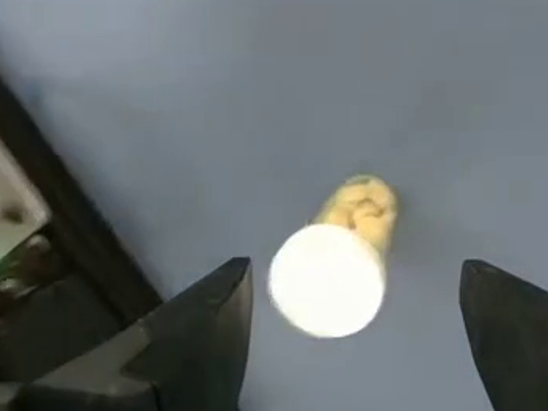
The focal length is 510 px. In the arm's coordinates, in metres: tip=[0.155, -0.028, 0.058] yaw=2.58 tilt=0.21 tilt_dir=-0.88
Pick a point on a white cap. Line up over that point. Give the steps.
White cap: at (327, 267)
Going straight down, the gripper lands at: (361, 271)
Error right in the image ≈ -0.007 m
Error up in the image ≈ 0.000 m
Image right, in the arm's axes = (cos(yaw), sin(yaw)) = (cos(2.58), sin(2.58)) = (-0.846, 0.533)
Image up, in the arm's axes = (-sin(yaw), cos(yaw)) = (-0.533, -0.846)
Move = error right · image right + error up · image up = -0.007 · (-0.846, 0.533) + 0.000 · (-0.533, -0.846) = (0.006, -0.004) m
Goal = tip + move = (0.155, -0.028) + (0.006, -0.004) = (0.161, -0.032) m
Length of the move = √(0.006² + (-0.004)²) = 0.007 m
Lined up already (within 0.02 m)? 0.007 < 0.02, so yes
